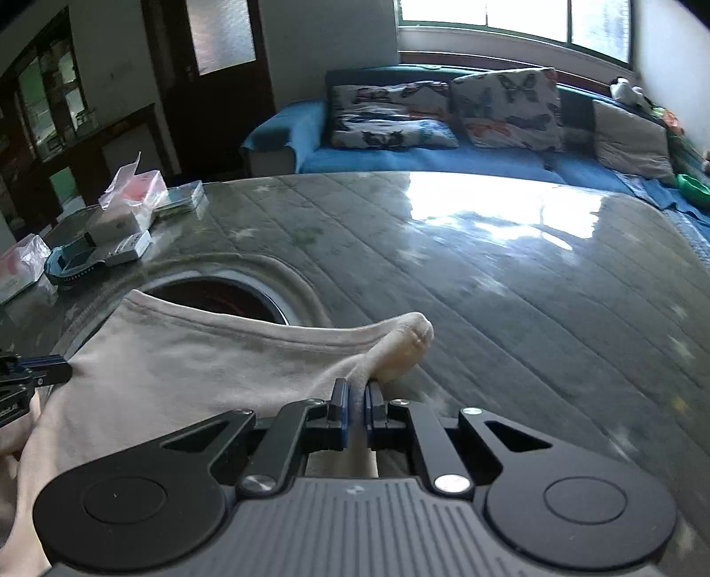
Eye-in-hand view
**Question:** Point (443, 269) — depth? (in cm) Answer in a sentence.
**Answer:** The estimated depth of point (443, 269) from the camera is 27.0 centimetres.

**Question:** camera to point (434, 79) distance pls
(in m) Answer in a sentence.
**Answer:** Measured from the camera, point (434, 79) is 1.433 metres away.

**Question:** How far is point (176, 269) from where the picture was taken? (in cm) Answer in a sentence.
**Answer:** The distance from the camera to point (176, 269) is 31.4 centimetres.

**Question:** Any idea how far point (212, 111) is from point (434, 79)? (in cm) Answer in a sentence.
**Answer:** Measured point to point, point (212, 111) and point (434, 79) are 154.7 centimetres apart.

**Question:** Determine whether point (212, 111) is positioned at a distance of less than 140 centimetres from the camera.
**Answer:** no

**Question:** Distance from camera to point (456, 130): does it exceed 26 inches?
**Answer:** yes

